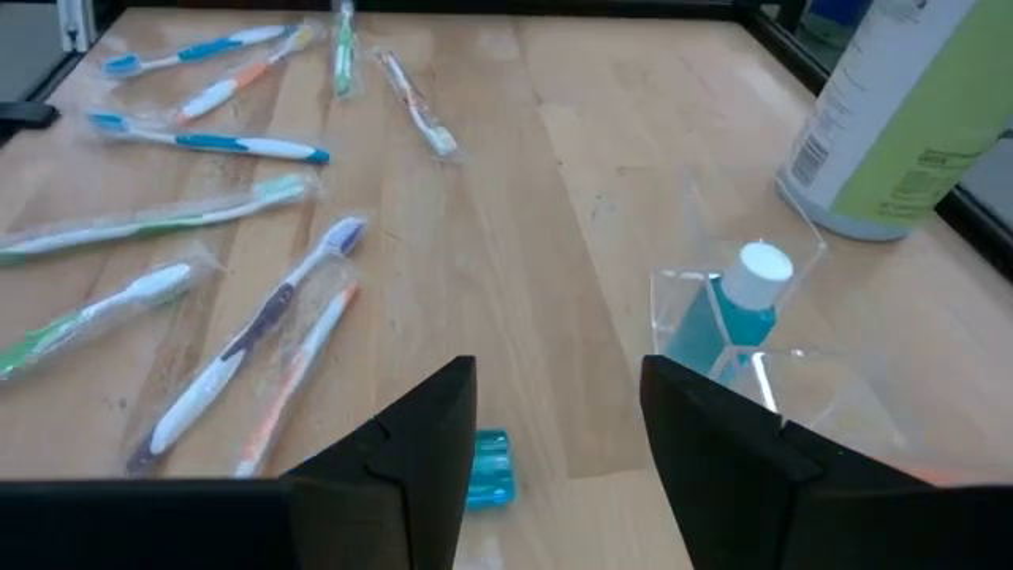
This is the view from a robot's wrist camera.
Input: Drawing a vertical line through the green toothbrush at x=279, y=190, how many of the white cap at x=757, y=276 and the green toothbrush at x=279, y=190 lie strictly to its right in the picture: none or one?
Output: One
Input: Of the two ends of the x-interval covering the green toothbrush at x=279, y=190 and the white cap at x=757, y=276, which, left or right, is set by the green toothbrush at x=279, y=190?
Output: Left
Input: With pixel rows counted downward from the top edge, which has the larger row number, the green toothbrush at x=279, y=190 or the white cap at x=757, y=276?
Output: The white cap
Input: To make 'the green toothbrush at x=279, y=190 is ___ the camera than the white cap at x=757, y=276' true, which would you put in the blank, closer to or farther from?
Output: Farther from
